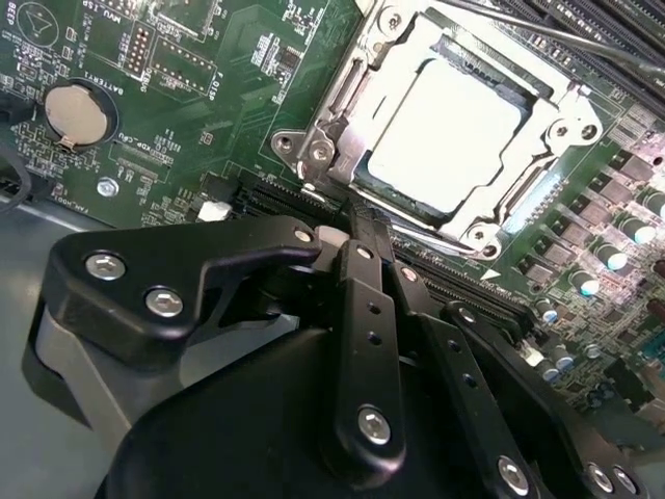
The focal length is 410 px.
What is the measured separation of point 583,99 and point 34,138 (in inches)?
7.62

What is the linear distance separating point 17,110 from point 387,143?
123mm

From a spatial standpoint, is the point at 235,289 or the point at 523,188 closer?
the point at 235,289

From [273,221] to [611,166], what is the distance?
129 mm

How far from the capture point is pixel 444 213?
156 mm

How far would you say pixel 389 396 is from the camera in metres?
0.07

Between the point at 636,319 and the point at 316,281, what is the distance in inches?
6.69

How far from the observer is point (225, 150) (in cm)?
14.9

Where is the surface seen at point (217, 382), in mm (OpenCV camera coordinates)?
(-18, 22, 66)

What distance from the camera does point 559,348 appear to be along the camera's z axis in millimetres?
197

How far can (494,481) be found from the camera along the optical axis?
0.203ft

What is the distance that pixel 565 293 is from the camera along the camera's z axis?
0.601 feet

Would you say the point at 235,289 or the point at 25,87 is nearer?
the point at 235,289

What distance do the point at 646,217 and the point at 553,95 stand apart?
7.0 centimetres

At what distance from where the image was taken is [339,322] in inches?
3.33

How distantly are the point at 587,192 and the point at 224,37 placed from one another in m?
0.14

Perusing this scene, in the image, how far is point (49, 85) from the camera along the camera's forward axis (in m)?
0.14

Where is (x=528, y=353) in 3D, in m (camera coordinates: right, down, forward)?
(0.085, 0.046, 0.176)

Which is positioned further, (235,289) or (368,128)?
(368,128)

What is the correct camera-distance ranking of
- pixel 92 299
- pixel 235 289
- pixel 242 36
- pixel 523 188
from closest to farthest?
pixel 92 299
pixel 235 289
pixel 242 36
pixel 523 188

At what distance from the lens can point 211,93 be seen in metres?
0.14

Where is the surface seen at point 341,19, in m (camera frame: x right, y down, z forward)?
(0.003, -0.072, 0.129)

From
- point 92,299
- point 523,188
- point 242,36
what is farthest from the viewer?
point 523,188
